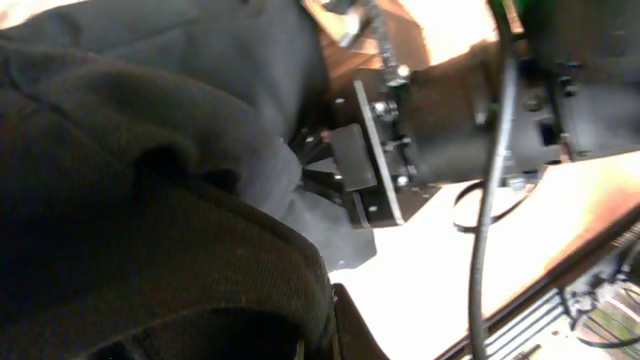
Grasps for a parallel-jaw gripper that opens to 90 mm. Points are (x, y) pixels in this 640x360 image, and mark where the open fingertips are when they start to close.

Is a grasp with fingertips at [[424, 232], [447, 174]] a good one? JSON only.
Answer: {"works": false, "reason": "too_narrow"}

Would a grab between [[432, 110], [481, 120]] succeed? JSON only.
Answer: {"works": false, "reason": "misses"}

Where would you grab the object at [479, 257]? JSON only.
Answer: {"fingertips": [[407, 204], [461, 203]]}

